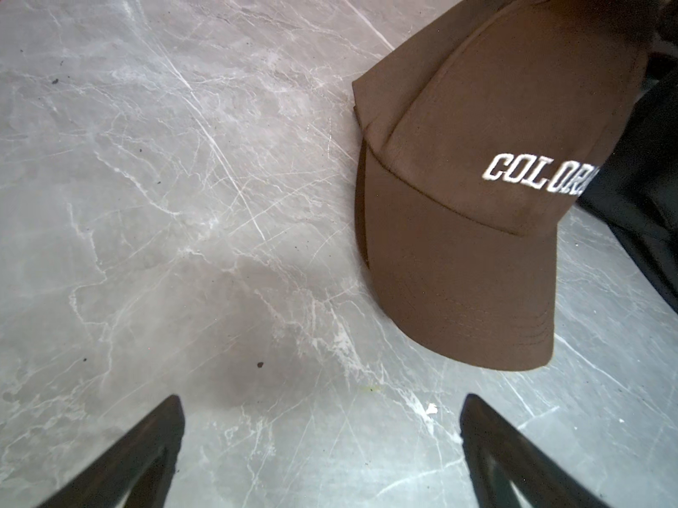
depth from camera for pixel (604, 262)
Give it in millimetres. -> About 249 millimetres
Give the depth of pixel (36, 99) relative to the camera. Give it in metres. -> About 0.216 metres
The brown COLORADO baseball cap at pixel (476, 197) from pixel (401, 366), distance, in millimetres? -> About 114 millimetres
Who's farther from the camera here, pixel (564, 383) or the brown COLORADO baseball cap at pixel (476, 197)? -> Pixel (564, 383)
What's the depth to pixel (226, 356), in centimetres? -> About 18.1 centimetres
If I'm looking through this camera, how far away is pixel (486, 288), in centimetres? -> About 18.8 centimetres
